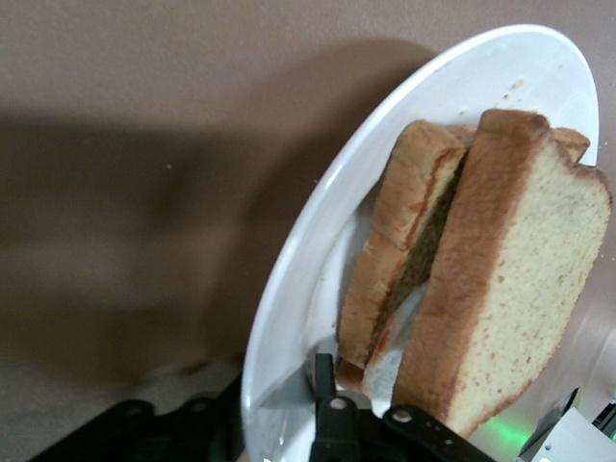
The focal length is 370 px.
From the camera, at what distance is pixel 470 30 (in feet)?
0.507

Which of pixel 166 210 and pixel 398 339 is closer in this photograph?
pixel 166 210

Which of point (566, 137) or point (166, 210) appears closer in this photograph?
point (166, 210)

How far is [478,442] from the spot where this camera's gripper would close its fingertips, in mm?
331

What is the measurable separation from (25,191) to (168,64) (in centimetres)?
4.6

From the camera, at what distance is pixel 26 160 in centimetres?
8.4

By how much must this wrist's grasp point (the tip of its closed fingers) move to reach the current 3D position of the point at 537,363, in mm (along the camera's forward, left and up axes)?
(16, -121, 0)

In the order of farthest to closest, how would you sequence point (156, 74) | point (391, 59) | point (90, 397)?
point (391, 59), point (90, 397), point (156, 74)

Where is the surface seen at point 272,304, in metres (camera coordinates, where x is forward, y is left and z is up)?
(0.105, 0.011, -0.020)

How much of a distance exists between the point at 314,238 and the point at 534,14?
16.3cm

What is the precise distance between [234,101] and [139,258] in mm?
53

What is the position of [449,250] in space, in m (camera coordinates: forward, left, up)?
(0.117, -0.043, -0.005)

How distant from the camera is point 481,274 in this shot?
0.109m

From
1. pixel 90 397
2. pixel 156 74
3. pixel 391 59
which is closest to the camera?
pixel 156 74

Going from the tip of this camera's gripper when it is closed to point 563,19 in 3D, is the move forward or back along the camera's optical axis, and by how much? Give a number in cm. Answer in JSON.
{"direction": "forward", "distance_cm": 2.6}

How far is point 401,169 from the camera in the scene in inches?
4.56

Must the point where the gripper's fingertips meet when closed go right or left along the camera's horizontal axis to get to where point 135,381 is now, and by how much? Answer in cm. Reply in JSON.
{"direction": "left", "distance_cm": 4.7}

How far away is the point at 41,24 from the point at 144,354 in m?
0.092

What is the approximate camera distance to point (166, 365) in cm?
12.5

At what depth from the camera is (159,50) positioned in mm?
92

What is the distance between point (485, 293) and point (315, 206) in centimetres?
5.8

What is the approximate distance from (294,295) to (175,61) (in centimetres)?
7.3

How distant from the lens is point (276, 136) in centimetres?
12.0

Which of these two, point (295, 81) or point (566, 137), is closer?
point (295, 81)

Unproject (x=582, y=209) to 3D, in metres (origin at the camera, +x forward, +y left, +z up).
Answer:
(0.143, -0.105, 0.010)

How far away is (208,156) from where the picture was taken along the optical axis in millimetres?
109

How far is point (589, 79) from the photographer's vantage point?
151 mm
